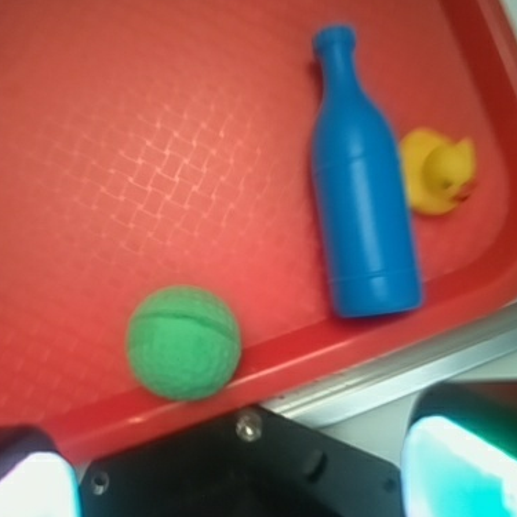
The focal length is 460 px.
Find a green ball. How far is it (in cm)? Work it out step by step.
Pixel: (182, 334)
Edge pixels: (127, 343), (240, 343)
Size in pixels = 240 - 127 = 113 px
Physical size ≈ 3.9 cm
Distance from the camera = focal length × physical size / size in pixels = 460 × 3.9 / 113 = 15.9 cm
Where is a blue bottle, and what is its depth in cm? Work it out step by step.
Pixel: (357, 174)
Edge pixels: (333, 26), (380, 313)
Size in pixels = √((380 - 333)² + (313 - 26)²) = 291 px
Physical size ≈ 10.8 cm
Distance from the camera = focal length × physical size / size in pixels = 460 × 10.8 / 291 = 17.1 cm
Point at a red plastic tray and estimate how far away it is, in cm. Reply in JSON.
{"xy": [109, 112], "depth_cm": 18.7}
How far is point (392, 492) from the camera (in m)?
0.17
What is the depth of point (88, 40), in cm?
18.7
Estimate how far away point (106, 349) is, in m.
0.19
